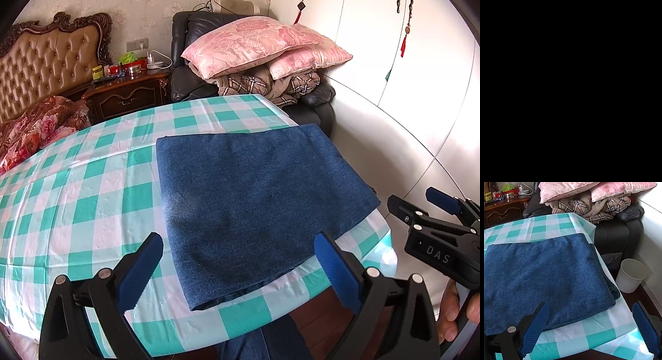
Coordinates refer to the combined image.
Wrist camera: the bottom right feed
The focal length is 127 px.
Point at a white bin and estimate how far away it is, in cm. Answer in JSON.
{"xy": [630, 278], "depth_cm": 95.5}
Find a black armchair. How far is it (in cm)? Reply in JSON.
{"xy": [617, 231], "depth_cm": 87.6}
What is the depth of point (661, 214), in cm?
75.5
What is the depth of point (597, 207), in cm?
79.0
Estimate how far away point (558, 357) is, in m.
0.19
